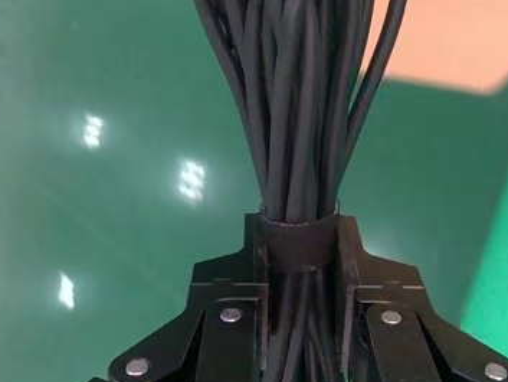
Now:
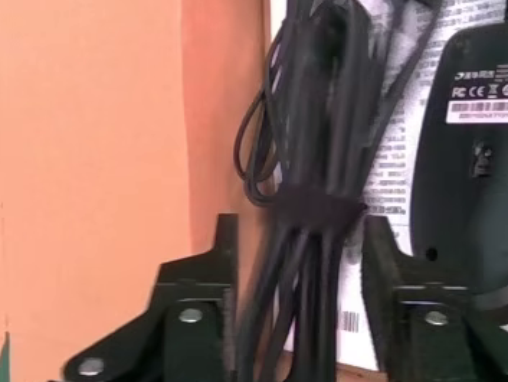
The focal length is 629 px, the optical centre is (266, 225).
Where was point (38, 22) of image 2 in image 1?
out of view
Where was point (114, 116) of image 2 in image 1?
out of view
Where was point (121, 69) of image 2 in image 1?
out of view
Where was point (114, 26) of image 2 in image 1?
out of view
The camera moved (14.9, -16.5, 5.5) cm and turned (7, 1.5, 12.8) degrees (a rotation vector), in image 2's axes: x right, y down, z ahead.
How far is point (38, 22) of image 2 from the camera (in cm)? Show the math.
Same point in image 1: out of view, so can't triangulate
Estimated depth ≈ 37.9 cm
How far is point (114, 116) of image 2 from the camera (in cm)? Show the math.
Same point in image 1: out of view, so can't triangulate
Estimated depth ≈ 32.7 cm
